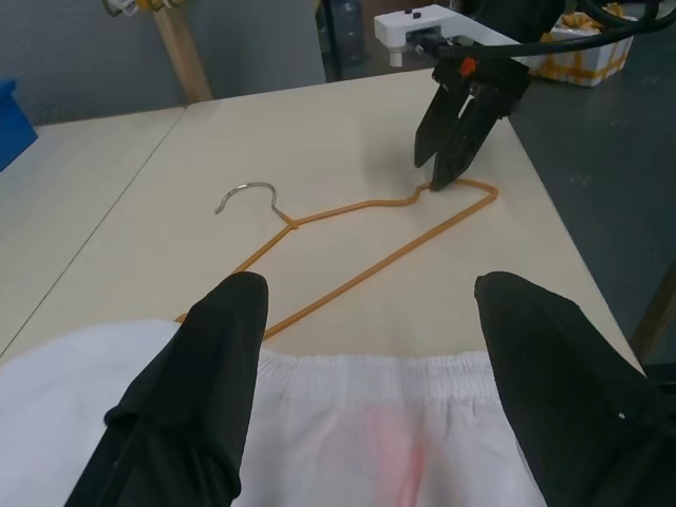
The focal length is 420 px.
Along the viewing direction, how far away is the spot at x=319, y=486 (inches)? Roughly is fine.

Around 7 inches

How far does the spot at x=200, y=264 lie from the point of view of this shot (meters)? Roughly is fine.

Around 0.32 meters

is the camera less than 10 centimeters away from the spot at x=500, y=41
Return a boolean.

False

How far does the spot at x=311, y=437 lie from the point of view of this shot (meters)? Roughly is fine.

Around 0.18 meters

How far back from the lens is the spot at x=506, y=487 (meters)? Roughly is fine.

Around 0.17 meters

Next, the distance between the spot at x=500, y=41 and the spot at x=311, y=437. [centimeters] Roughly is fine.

Around 25 centimeters

